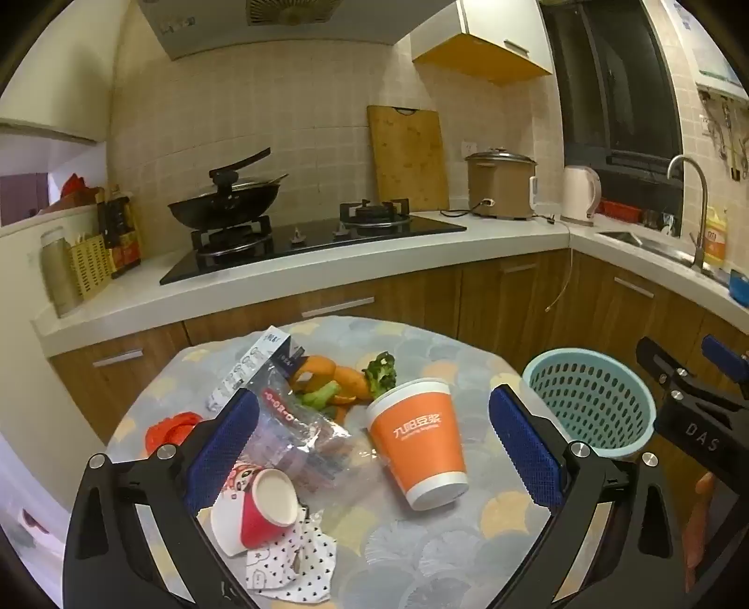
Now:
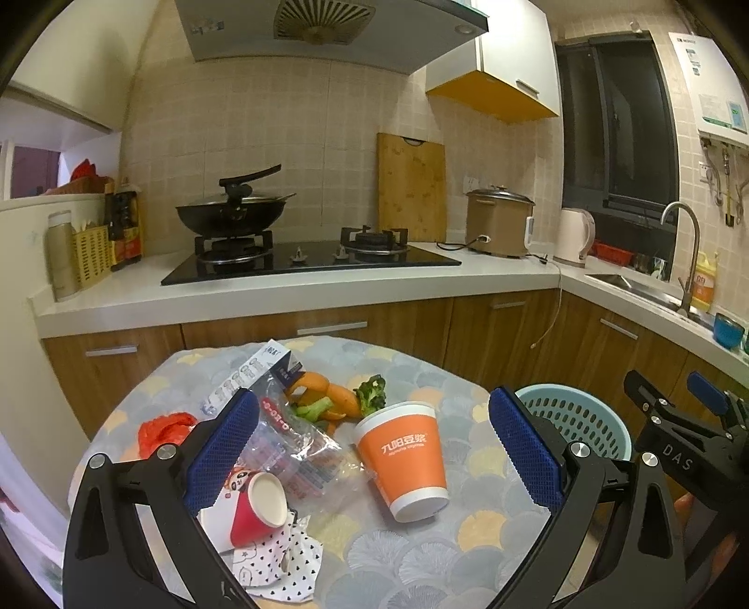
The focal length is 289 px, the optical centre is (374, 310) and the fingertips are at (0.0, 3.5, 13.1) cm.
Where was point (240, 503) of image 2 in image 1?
[246, 503]
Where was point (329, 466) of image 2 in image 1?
[340, 456]
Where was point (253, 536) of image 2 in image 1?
[264, 536]
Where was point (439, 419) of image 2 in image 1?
[455, 394]
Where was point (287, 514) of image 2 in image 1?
[297, 510]
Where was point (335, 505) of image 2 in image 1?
[349, 497]
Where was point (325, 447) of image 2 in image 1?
[333, 435]
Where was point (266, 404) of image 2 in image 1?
[268, 396]
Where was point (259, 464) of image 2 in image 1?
[266, 460]
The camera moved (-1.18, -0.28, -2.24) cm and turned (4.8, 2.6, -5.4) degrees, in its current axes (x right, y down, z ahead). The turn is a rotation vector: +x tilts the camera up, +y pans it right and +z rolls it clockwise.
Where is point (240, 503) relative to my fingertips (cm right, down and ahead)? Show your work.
Match in image 1: (246, 503)
Lens distortion: too large to triangulate
Depth ≈ 16.6 cm
Right of the camera ≈ -10.2 cm
Down from the camera ≈ 14.7 cm
Offset = (right, down, depth) − fingertips = (-10.2, 14.7, 16.6) − (0.0, 3.5, 13.1) = (-10.2, 11.2, 3.5) cm
Is that point where the fingertips would close? no
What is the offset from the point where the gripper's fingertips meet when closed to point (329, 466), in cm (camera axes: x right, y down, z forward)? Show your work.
Match in image 1: (340, 456)
Lens distortion: significant, but it mostly cancels in the depth
With the camera's turn undone = (340, 456) rotated by (-4.8, -2.6, 5.4) degrees = (309, 484)
Disparity in x = 309 − 329 = -20 px
Pixels from centre = 309 − 374 = -65 px
Depth = (focal length × move right − pixels from centre × move ahead) ÷ disparity = (289 × (-1.18) − (-65) × (-2.24)) ÷ (-20) = (-341.02 − 145.6) ÷ (-20) = -486.62 ÷ (-20) = 24.3 cm
Right of the camera ≈ -4.2 cm
Down from the camera ≈ 14.8 cm
Offset = (right, down, depth) − fingertips = (-4.2, 14.8, 24.3) − (0.0, 3.5, 13.1) = (-4.2, 11.3, 11.2) cm
Is that point where the fingertips would close? no
